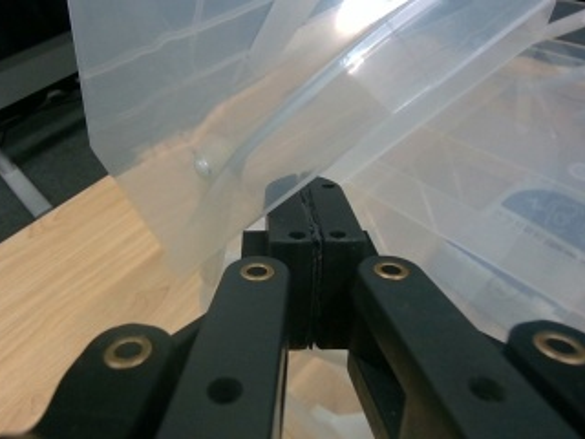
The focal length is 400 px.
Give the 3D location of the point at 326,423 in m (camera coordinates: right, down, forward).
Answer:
(0.022, 0.133, 0.260)

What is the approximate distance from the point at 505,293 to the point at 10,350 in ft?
1.300

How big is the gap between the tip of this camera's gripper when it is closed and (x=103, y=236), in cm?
33.5

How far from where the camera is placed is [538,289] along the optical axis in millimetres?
316

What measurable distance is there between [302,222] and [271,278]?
0.025 m

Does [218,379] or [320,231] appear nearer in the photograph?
[218,379]

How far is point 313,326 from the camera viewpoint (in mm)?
93

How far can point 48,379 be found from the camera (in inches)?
11.41

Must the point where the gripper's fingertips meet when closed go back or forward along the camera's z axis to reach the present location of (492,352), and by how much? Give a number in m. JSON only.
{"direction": "back", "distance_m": 0.053}

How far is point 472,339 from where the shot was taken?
0.062 m

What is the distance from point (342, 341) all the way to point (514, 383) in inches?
1.79

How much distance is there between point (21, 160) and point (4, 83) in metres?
0.319

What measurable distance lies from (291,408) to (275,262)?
21.8 centimetres

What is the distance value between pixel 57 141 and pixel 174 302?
1673mm

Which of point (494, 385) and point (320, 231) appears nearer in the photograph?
point (494, 385)

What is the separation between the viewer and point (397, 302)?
7.1cm

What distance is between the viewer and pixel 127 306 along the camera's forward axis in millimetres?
329

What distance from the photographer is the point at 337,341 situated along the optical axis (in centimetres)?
9.5

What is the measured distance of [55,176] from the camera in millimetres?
1504

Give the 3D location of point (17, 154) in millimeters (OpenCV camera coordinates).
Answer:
(-1173, -277, 1622)

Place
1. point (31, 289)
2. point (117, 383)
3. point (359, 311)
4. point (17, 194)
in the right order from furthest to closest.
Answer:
point (17, 194), point (31, 289), point (359, 311), point (117, 383)

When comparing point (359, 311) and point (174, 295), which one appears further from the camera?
point (174, 295)

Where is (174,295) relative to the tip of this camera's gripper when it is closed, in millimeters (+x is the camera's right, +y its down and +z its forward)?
(-105, 63, 222)

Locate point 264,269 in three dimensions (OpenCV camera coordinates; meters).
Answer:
(-0.006, 0.010, 0.082)

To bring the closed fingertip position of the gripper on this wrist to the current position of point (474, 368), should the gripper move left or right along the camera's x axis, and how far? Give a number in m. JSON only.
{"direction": "right", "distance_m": 0.021}

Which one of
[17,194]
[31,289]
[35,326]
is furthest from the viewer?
[17,194]

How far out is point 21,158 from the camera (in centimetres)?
160.0
